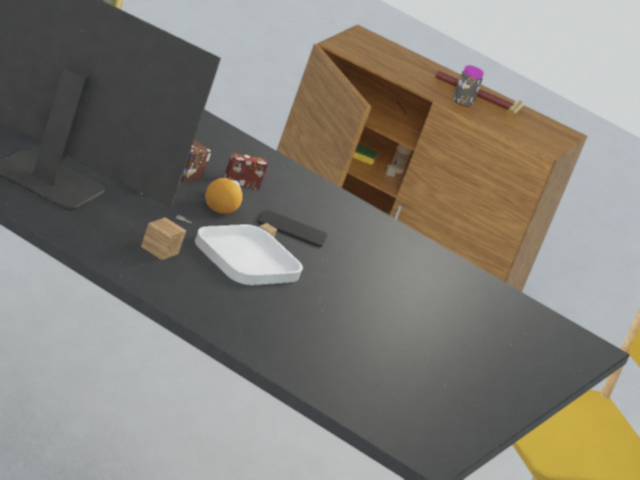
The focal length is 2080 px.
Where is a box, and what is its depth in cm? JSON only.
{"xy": [246, 170], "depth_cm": 493.9}
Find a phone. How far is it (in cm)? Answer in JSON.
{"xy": [293, 228], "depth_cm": 483.0}
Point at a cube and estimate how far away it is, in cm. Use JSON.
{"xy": [163, 238], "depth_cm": 448.4}
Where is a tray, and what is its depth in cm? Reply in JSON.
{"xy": [248, 254], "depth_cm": 465.0}
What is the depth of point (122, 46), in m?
4.47
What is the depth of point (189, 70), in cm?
442.9
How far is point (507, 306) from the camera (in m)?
4.85
